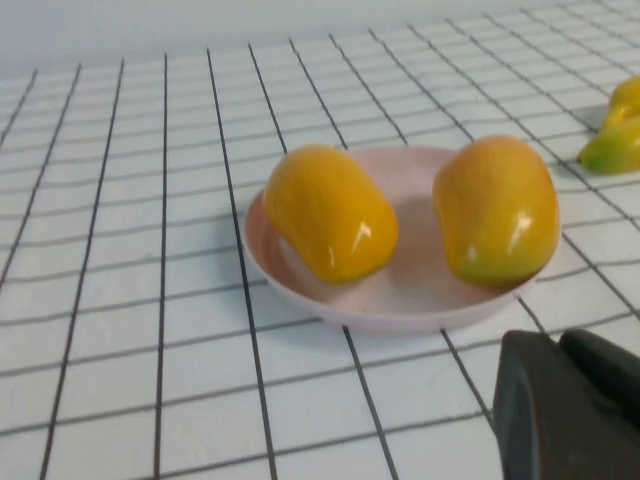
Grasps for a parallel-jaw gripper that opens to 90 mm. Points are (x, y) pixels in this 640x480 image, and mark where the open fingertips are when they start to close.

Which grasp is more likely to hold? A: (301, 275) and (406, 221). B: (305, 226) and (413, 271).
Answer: A

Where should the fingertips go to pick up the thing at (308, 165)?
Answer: [[269, 246], [391, 199]]

